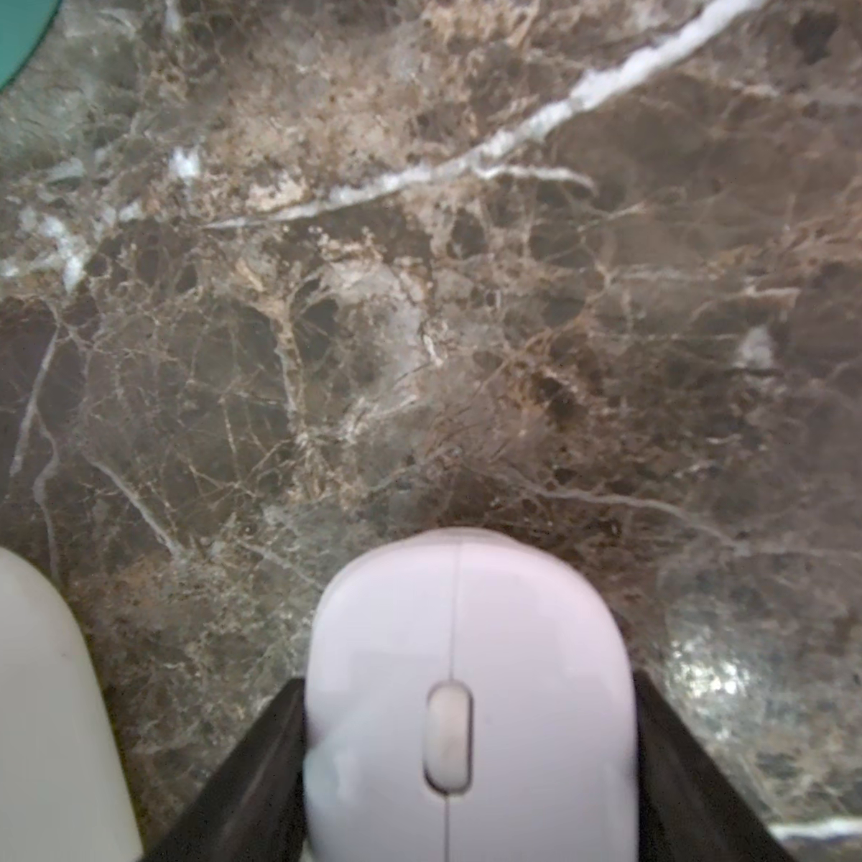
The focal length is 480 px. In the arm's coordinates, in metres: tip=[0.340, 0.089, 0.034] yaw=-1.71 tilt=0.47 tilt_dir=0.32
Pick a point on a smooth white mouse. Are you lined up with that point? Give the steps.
Smooth white mouse: at (508, 684)
Spot straight below the gripper: (459, 708)
Gap right in the image ≈ 0.011 m
Gap up in the image ≈ 0.014 m
Image right, in the arm's axes = (cos(yaw), sin(yaw)) = (cos(-1.71), sin(-1.71)) = (-0.139, -0.990)
Image up, in the arm's axes = (-sin(yaw), cos(yaw)) = (0.990, -0.139)
Move = gap right × image right + gap up × image up = 0.011 × (-0.139, -0.990) + 0.014 × (0.990, -0.139) = (0.012, -0.013) m
Target = tip + move = (0.340, 0.089) + (0.012, -0.013) = (0.352, 0.076) m
Distance to move = √(0.012² + (-0.013)²) = 0.018 m
Lined up (within 0.02 m)? 0.018 < 0.02, so yes
